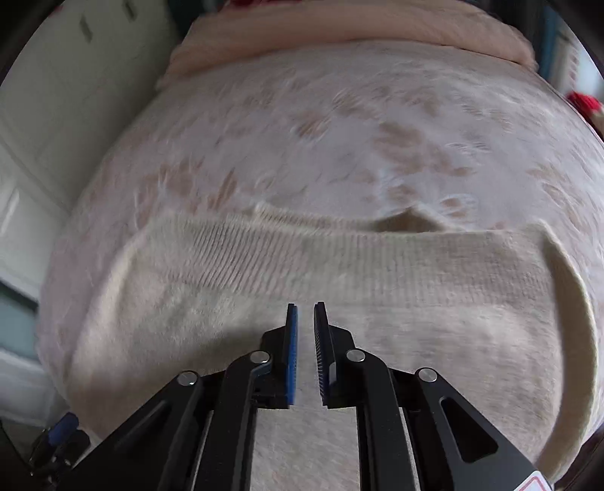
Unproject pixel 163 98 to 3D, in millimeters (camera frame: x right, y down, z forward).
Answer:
(-501, -572, 598)

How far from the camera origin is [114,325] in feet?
0.676

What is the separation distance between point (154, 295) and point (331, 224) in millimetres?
198

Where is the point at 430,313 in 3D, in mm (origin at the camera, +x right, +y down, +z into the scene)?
(97, 43, 152)

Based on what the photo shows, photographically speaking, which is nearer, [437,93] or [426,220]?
[426,220]

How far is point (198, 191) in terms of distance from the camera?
27.4 centimetres

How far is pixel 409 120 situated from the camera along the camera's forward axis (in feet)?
0.857

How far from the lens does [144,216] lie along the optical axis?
0.282m

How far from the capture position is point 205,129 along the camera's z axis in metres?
0.360

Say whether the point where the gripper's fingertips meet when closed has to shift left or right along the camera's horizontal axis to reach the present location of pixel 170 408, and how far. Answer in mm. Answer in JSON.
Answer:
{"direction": "left", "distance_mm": 41}

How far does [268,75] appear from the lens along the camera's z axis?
439 millimetres

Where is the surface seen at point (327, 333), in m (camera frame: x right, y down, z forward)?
(0.011, 0.032, 0.093)

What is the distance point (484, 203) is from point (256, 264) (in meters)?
0.237

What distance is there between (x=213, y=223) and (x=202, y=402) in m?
0.207

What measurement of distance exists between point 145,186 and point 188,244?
0.650 feet

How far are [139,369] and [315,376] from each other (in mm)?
181

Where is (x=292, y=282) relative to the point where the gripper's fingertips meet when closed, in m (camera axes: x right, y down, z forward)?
(-0.008, -0.014, 0.060)

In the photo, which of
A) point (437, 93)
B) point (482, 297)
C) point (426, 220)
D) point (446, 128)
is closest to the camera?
point (482, 297)

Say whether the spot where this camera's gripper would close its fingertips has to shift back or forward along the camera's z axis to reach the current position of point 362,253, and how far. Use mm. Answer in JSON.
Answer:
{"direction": "forward", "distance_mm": 58}

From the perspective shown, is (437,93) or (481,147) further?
(437,93)

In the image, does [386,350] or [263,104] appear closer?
[386,350]

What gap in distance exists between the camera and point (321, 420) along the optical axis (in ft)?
0.443

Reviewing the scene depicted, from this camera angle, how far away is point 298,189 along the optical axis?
23.7 cm

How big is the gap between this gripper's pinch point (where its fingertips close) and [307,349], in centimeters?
4.5

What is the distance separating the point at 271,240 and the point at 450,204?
17.8 centimetres

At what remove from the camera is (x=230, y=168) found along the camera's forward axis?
0.281 m

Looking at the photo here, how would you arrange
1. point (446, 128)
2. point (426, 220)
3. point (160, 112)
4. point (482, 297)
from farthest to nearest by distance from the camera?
point (160, 112)
point (446, 128)
point (426, 220)
point (482, 297)
